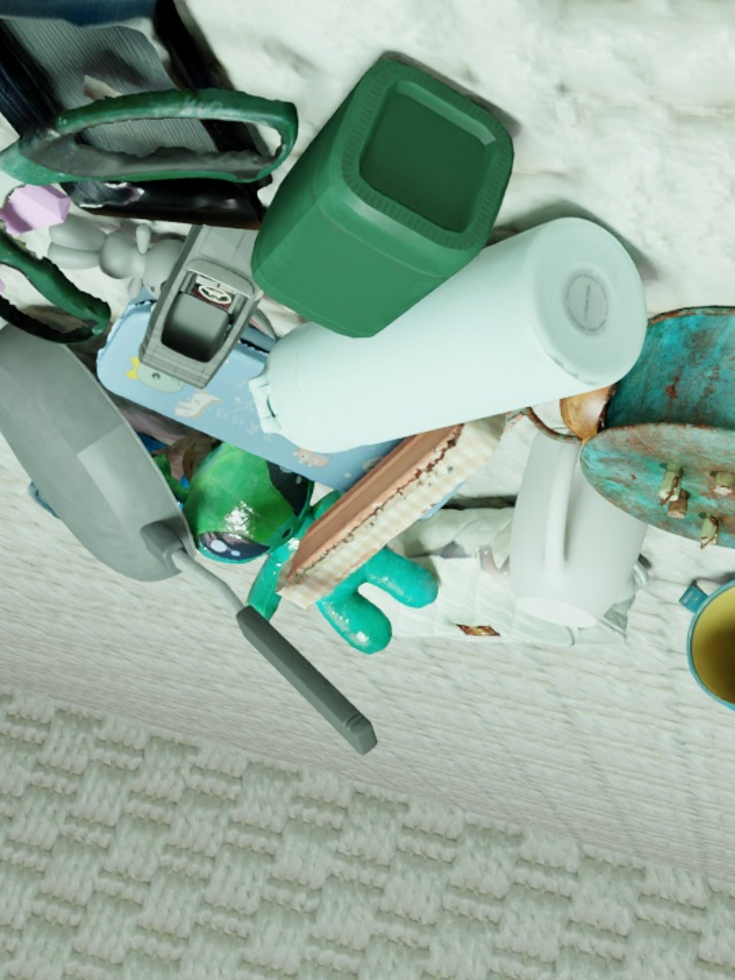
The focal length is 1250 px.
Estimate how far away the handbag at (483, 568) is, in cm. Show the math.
Edge pixels: (361, 588), (634, 602)
Physical size across the view ≈ 18.2 cm
Size in the image = √((634 − 361)² + (602 − 588)²) = 273 px
Depth = focal length × physical size ÷ size in the image = 1250 × 18.2 ÷ 273 = 83.3 cm
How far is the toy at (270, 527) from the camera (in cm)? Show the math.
Edge pixels: (156, 451), (385, 648)
Physical size across the view ≈ 18.2 cm
Size in the image = √((385 − 156)² + (648 − 451)²) = 302 px
Depth = focal length × physical size ÷ size in the image = 1250 × 18.2 ÷ 302 = 75.3 cm
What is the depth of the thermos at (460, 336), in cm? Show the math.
Edge pixels: (257, 414), (643, 284)
Physical size across the view ≈ 17.7 cm
Size in the image = √((643 − 257)² + (414 − 284)²) = 407 px
Depth = focal length × physical size ÷ size in the image = 1250 × 17.7 ÷ 407 = 54.4 cm
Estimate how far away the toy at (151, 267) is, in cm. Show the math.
Edge pixels: (47, 254), (268, 316)
Physical size across the view ≈ 10.7 cm
Size in the image = √((268 − 47)² + (316 − 254)²) = 230 px
Depth = focal length × physical size ÷ size in the image = 1250 × 10.7 ÷ 230 = 58.2 cm
